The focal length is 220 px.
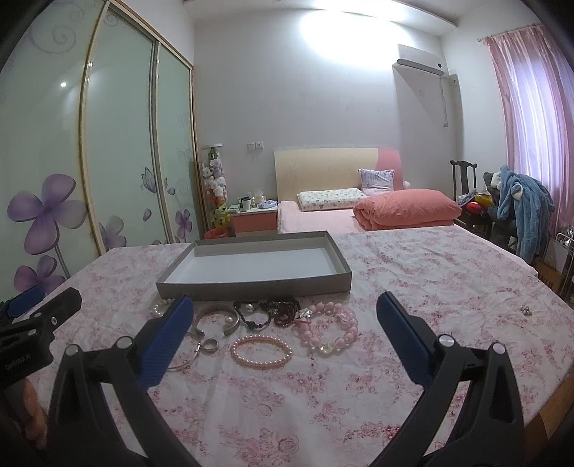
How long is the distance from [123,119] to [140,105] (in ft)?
0.796

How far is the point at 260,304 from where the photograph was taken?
0.313 m

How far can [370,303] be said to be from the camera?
297 mm

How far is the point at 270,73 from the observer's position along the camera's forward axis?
200.2 cm

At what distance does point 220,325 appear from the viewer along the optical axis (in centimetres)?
27.7

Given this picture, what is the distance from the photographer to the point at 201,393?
0.556ft

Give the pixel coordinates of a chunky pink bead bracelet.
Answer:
[328, 328]

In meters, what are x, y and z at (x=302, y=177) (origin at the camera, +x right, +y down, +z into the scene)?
(0.179, -0.605, 2.318)

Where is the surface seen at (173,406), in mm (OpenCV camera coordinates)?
(-113, 173, 149)

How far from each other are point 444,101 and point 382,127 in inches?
48.04

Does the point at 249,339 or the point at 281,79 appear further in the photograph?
the point at 281,79

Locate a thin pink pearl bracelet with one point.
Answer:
(260,352)

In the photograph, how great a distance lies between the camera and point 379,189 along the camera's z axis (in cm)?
217.7

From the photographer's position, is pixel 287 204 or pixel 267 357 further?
pixel 287 204

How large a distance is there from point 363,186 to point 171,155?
195.3cm

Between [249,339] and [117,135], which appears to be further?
[117,135]

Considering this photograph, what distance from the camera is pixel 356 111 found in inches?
84.84

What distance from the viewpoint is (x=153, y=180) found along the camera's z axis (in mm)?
1446

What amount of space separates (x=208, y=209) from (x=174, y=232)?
0.640 meters
